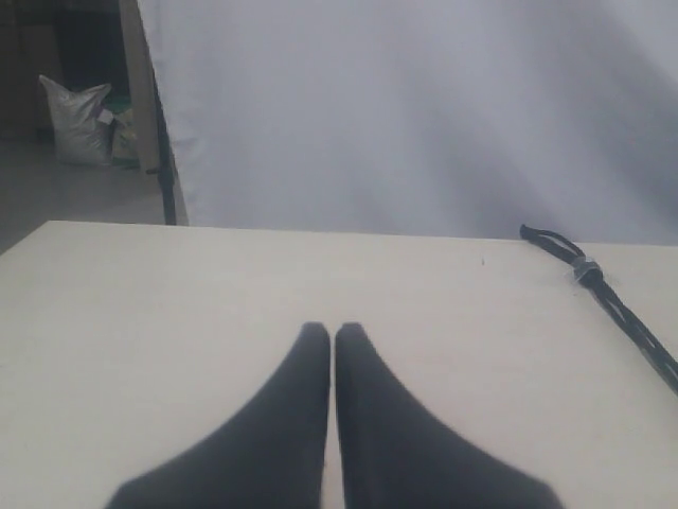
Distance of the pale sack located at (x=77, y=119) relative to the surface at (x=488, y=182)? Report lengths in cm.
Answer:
Around 277.3 centimetres
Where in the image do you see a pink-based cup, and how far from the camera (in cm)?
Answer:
I don't see any pink-based cup in this image.
